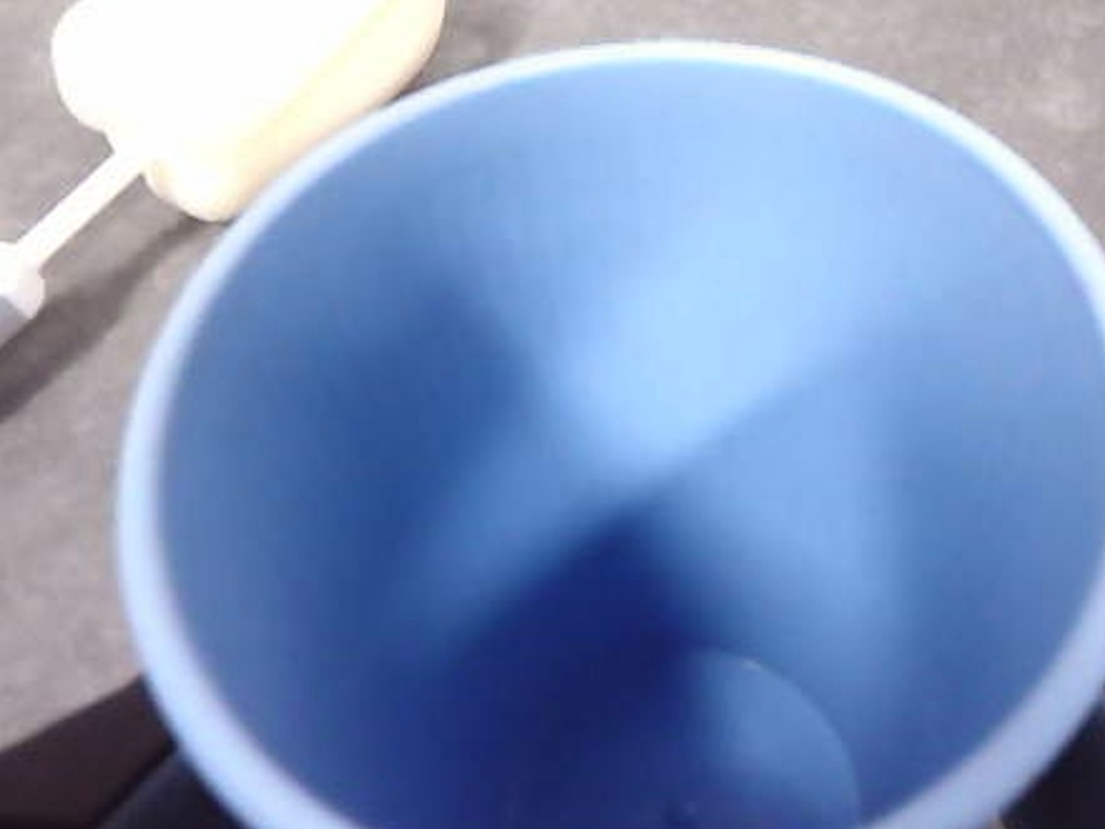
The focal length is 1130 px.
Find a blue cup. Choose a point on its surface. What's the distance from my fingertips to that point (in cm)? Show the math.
Where the fingertips would meet: at (659, 594), depth ≈ 13.4 cm
Blue cup: at (644, 468), depth ≈ 14.4 cm
Ahead = object depth - fingertip depth = 14.4 - 13.4 = 1.0 cm
Right of the fingertips ≈ -0.2 cm
Down from the fingertips ≈ -1.4 cm
Total distance = sqrt(ahead^2 + right^2 + down^2) = sqrt(1.0^2 + (-0.2)^2 + (-1.4)^2) = 1.7 cm
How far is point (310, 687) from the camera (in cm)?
9.8
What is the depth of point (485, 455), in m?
0.131
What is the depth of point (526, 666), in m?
0.155
